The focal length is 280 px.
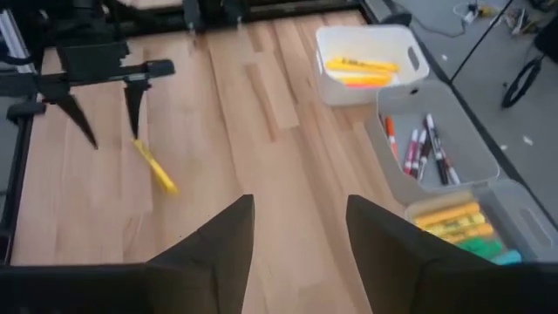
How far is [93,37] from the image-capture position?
31.2 centimetres

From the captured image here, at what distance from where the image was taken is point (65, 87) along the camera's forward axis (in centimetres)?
31.6

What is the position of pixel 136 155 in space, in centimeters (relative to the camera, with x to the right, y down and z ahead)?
(-24.0, -0.5, 48.2)

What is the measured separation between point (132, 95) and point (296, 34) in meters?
0.431

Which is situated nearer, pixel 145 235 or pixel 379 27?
pixel 145 235

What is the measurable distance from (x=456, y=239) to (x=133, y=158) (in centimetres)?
53.1

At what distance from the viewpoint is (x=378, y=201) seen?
1.538ft

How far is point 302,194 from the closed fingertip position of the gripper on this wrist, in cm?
36.1

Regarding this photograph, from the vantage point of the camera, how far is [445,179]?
48.4 centimetres

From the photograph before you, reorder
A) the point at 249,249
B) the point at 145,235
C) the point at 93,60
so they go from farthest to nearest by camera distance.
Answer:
the point at 145,235 → the point at 93,60 → the point at 249,249

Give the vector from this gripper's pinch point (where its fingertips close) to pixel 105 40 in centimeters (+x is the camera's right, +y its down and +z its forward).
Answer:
(-20.0, -14.9, 20.0)

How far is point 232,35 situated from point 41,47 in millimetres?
396

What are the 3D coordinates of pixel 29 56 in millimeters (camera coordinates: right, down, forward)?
(-477, -198, 542)

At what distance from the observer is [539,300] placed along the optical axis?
3.8 centimetres

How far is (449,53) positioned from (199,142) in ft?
6.747

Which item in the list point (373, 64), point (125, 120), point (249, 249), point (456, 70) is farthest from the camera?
point (456, 70)

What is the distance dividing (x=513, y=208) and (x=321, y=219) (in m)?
0.285

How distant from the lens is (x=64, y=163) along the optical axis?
46.7 cm

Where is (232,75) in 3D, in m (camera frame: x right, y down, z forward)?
(-0.091, -0.172, 0.583)

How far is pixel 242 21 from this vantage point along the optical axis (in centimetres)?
66.0

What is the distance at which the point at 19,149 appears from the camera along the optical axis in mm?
475

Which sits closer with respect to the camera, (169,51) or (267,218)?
(267,218)

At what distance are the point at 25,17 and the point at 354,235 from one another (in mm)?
737

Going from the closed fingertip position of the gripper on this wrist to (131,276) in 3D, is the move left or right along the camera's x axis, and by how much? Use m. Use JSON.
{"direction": "left", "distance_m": 0.028}

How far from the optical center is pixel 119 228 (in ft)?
1.380

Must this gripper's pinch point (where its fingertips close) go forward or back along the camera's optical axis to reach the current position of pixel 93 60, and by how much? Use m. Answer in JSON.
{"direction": "forward", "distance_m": 0.206}

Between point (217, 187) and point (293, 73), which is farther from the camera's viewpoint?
point (293, 73)
